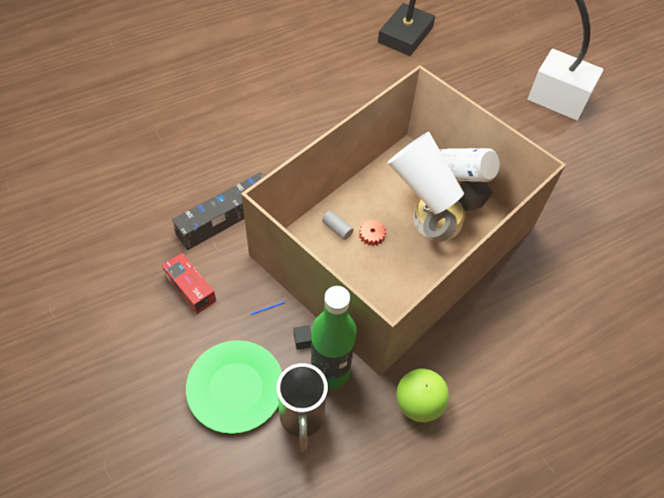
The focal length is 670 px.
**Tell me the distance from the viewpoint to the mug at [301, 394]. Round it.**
Around 99 centimetres

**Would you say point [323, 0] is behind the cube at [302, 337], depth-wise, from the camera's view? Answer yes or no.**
Yes

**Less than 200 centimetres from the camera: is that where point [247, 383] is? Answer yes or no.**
Yes

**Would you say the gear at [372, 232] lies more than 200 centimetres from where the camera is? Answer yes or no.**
No

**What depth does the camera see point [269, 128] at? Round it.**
Around 128 centimetres

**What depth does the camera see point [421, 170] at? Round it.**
Around 104 centimetres

